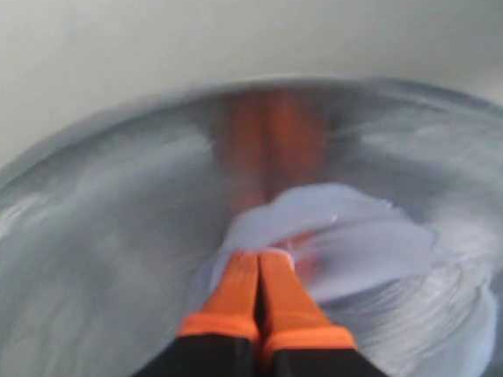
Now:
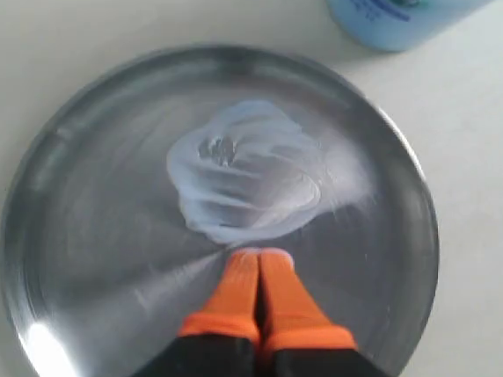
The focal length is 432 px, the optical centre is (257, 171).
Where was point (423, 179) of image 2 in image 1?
out of view
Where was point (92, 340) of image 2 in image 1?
out of view
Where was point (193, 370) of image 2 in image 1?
on the gripper
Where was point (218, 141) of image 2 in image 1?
hidden
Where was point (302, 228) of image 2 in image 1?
out of view
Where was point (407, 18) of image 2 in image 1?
out of view
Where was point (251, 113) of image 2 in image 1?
[314, 220]
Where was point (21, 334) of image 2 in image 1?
out of view
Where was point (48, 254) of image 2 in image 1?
out of view
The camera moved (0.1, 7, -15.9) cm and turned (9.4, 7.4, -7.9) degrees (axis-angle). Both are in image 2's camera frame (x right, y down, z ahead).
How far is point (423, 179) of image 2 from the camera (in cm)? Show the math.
Same point in image 1: out of view, so can't triangulate
Depth by eye ≈ 27.4 cm
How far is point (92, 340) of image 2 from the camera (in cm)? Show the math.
Same point in image 1: out of view, so can't triangulate
Depth by eye ≈ 26.9 cm
